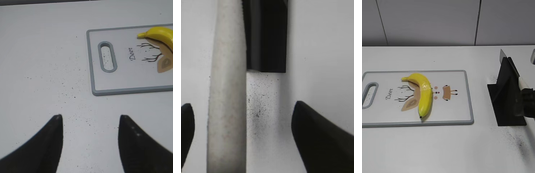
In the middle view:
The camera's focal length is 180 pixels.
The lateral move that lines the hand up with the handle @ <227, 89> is 0.8 centimetres to the left.
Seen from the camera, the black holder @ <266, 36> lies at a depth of 21.3 centimetres.
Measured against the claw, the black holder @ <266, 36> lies right.
